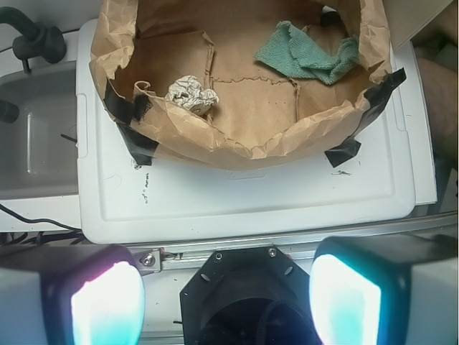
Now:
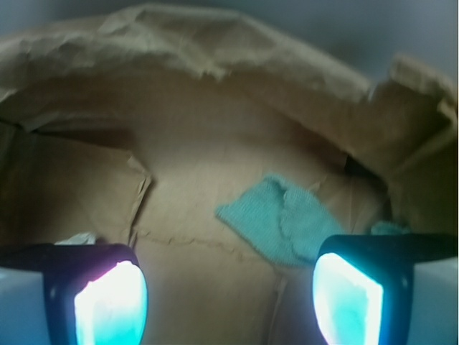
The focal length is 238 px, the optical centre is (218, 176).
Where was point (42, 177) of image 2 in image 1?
[149, 62]
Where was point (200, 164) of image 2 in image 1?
[239, 37]
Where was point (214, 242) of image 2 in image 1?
[256, 77]
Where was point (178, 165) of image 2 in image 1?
[226, 40]
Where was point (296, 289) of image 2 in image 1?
[306, 92]
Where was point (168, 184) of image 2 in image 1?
[223, 51]
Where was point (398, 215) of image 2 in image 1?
[349, 30]
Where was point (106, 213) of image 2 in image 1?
[192, 72]
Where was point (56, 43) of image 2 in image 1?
out of view
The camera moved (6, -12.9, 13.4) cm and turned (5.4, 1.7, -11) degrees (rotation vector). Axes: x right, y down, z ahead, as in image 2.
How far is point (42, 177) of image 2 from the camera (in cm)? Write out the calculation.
Same point in image 1: (149, 62)
Lens distortion: too large to triangulate
Depth by eye ≈ 16.5 cm
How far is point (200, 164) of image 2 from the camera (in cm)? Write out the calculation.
Same point in image 1: (239, 37)
Lens distortion: small
With the camera's turn undone = (239, 37) rotated by (-5.4, -1.7, 11) degrees = (254, 71)
Shift in y = 71 - 164 = -93 px
Pixels from centre = 71 - 176 = -105 px
Depth = (focal length * move down - pixels from centre * move ahead) / shift = (238 * (-12.9) - (-105) * 13.4) / (-93) = (-3070.2 - (-1407)) / (-93) = -1663.2 / (-93) = 17.9 cm
